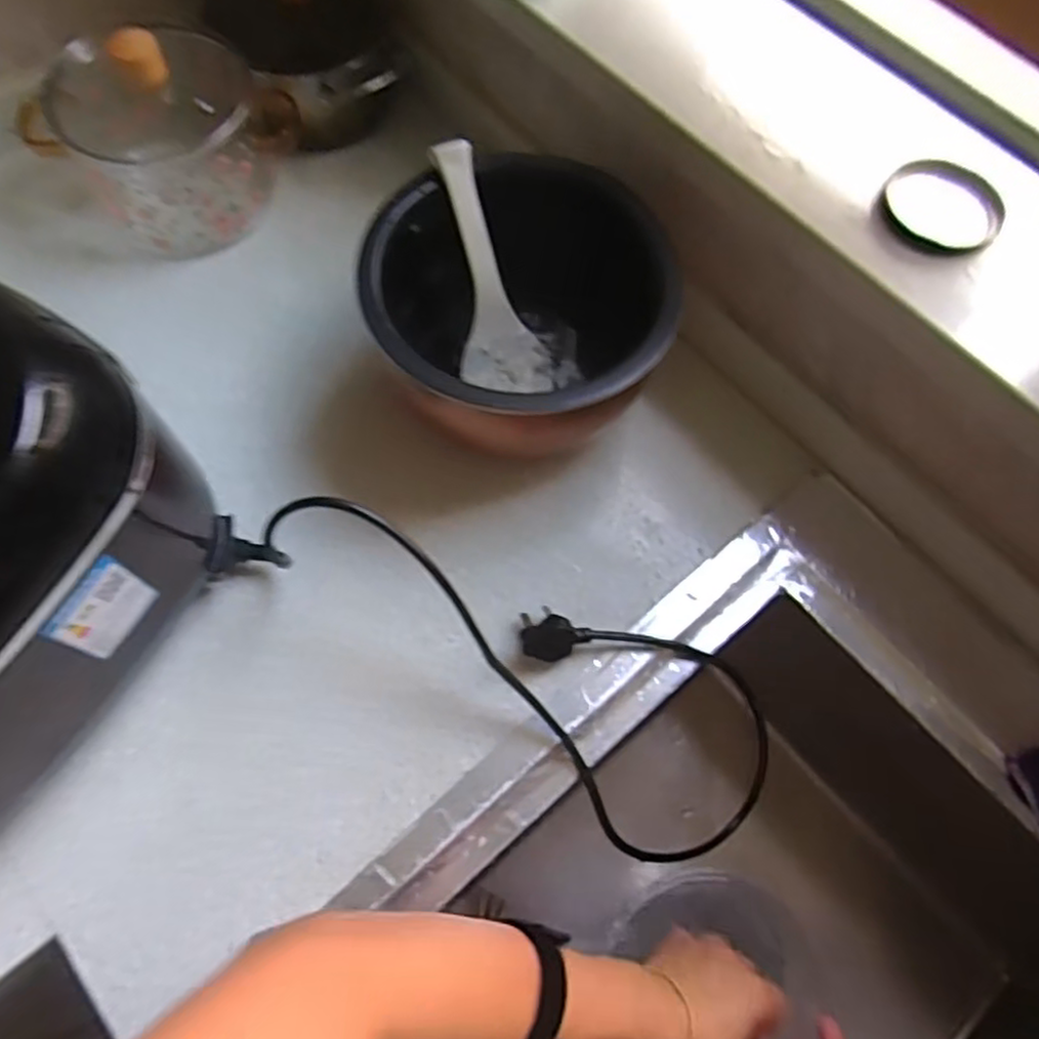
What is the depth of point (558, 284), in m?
0.460
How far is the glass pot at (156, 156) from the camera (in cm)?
58.2
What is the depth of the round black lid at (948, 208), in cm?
44.2
